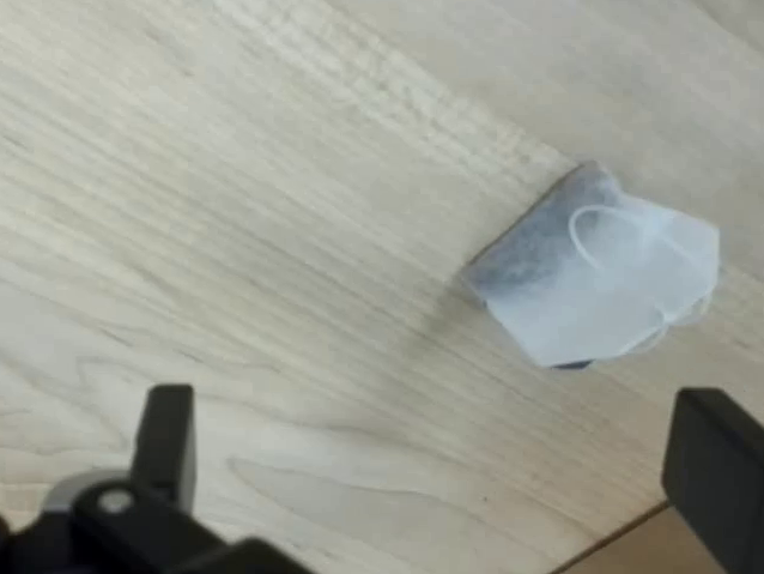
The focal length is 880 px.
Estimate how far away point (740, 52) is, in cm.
20.3
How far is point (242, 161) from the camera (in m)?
0.208
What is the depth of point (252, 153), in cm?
20.7
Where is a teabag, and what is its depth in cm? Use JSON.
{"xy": [596, 275], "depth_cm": 18.0}
